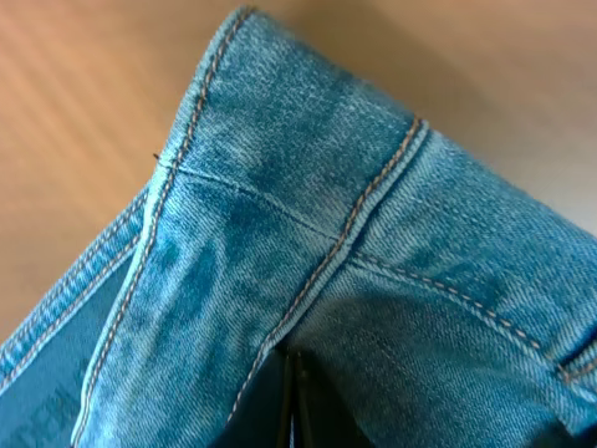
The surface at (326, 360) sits 9.2 cm from the camera.
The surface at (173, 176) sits 8.8 cm from the camera.
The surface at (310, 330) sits 9.2 cm from the camera.
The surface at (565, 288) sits 8.4 cm from the camera.
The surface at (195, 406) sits 9.4 cm from the camera.
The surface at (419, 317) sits 8.9 cm from the camera.
